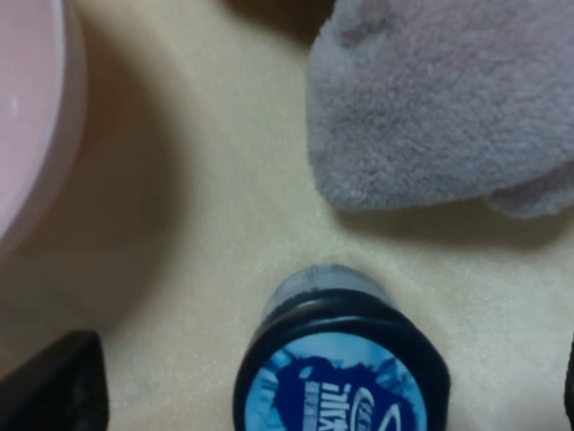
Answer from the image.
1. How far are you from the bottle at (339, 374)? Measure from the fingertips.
Approx. 0.6 cm
